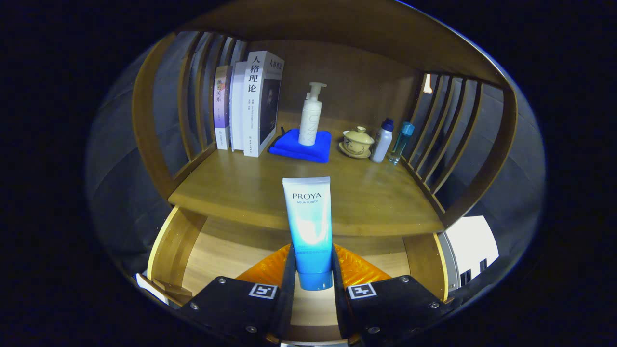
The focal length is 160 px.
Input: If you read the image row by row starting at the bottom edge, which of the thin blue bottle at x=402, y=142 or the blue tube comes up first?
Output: The blue tube.
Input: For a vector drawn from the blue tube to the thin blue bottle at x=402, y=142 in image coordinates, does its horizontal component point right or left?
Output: Right.
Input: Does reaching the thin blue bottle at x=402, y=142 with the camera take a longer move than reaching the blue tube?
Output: Yes.
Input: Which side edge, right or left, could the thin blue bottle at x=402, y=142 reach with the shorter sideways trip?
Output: Right.
